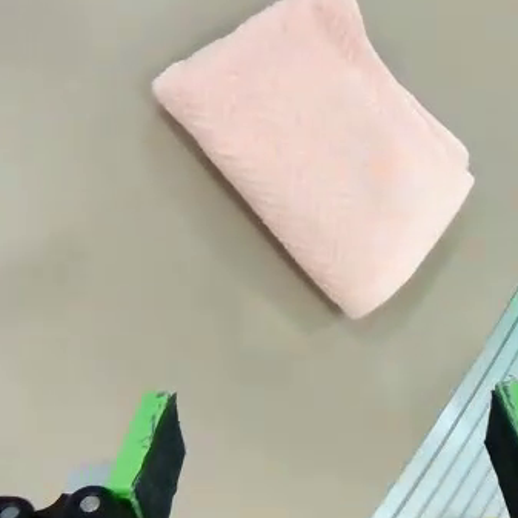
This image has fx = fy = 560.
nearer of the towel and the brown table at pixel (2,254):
brown table
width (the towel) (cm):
24.5
